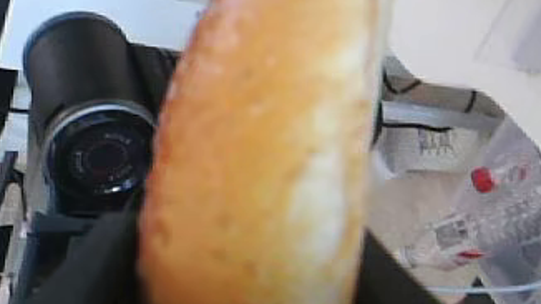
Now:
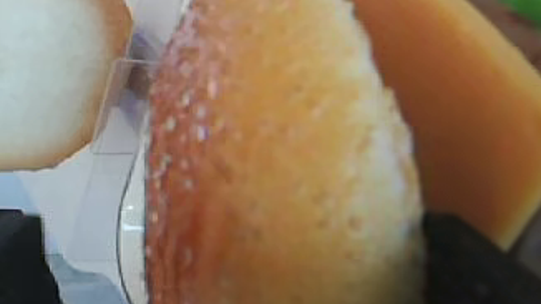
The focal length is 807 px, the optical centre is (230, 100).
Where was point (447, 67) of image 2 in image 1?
out of view
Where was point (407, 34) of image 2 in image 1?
out of view
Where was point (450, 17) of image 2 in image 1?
out of view
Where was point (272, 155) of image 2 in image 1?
out of view
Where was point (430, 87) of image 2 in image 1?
out of view
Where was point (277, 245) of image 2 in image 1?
out of view
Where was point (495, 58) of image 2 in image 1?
out of view
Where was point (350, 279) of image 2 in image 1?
out of view
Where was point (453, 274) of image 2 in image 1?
on the gripper
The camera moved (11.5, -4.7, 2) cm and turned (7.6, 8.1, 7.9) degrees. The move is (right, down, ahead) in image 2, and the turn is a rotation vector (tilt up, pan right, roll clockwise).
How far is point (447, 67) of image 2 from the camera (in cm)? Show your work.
Match in image 1: out of view, so can't triangulate
Estimated depth ~ 13.5 cm
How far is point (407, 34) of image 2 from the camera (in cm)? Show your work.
Match in image 1: out of view, so can't triangulate
Estimated depth ~ 14.3 cm
